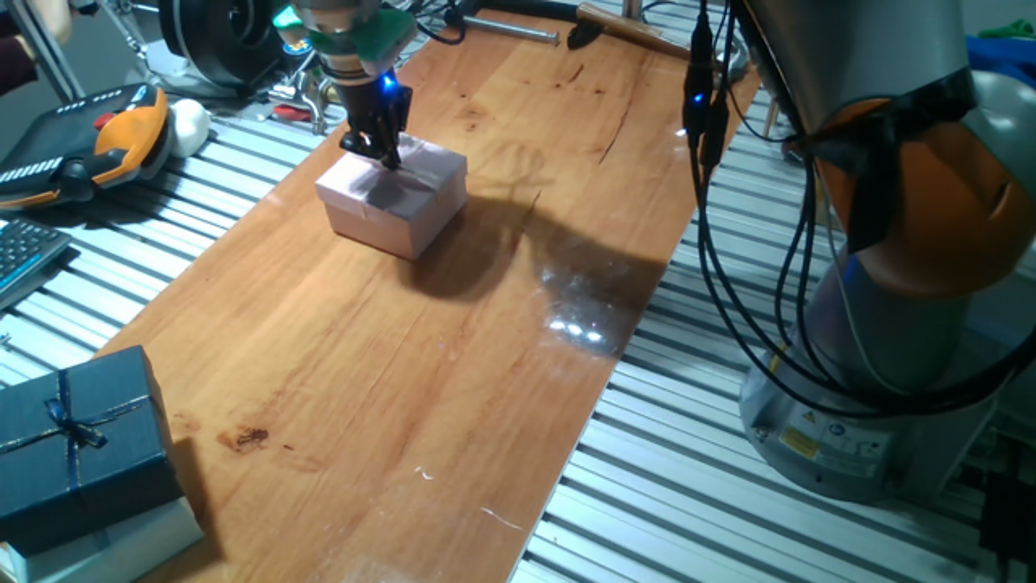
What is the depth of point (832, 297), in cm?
68.6
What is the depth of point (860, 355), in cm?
66.2
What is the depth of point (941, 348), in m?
0.650
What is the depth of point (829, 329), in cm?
68.0
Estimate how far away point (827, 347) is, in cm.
68.0
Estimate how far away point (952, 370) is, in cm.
65.8
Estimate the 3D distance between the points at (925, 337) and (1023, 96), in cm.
21.3
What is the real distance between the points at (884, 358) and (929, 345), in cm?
3.9
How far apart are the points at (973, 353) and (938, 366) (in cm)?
4.4
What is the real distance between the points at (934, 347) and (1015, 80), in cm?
22.7
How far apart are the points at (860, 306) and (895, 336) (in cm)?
3.8
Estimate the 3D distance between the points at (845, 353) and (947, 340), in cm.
8.4
